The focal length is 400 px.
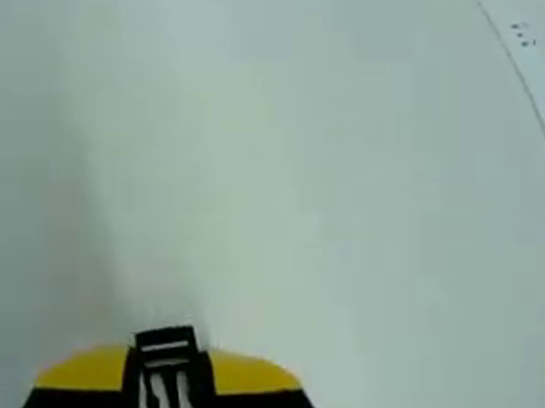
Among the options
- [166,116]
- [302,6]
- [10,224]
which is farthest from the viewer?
[302,6]

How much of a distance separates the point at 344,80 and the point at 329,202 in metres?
0.053

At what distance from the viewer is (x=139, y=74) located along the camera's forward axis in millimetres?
142

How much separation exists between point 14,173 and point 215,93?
8.1 centimetres

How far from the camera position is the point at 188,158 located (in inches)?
5.53

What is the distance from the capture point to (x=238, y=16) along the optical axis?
159 mm

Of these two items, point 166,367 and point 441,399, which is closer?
point 166,367

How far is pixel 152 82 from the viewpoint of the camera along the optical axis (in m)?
0.143

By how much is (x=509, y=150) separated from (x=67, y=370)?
0.214 m

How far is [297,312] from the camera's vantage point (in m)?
0.140

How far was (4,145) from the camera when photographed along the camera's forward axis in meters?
0.123

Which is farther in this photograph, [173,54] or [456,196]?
[456,196]

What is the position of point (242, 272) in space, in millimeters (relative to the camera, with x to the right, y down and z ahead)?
(-10, 23, 138)

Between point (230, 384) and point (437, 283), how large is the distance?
10.3 cm

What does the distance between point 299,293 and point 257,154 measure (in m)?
0.052

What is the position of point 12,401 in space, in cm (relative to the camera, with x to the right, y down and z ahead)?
(-8.5, 7.2, 10.7)

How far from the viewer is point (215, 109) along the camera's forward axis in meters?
0.147

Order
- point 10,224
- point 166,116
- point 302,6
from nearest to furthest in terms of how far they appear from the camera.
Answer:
point 10,224 → point 166,116 → point 302,6

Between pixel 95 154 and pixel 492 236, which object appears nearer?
pixel 95 154

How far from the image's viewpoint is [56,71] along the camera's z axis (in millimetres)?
134

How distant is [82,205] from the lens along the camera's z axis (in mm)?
128

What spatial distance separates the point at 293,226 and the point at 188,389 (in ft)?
0.221

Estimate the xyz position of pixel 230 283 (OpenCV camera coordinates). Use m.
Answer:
(-0.014, 0.027, 0.136)
